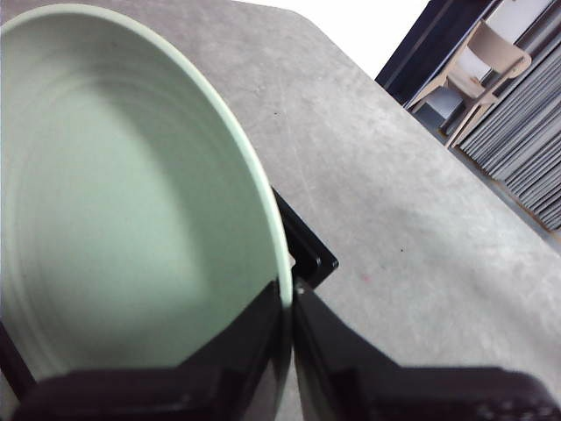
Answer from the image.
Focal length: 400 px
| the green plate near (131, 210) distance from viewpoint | 166 millimetres. |
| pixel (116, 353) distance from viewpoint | 175 millimetres. |
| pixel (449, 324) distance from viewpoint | 436 millimetres. |
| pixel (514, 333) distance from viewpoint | 487 millimetres. |
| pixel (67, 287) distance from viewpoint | 180 millimetres. |
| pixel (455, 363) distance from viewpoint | 400 millimetres. |
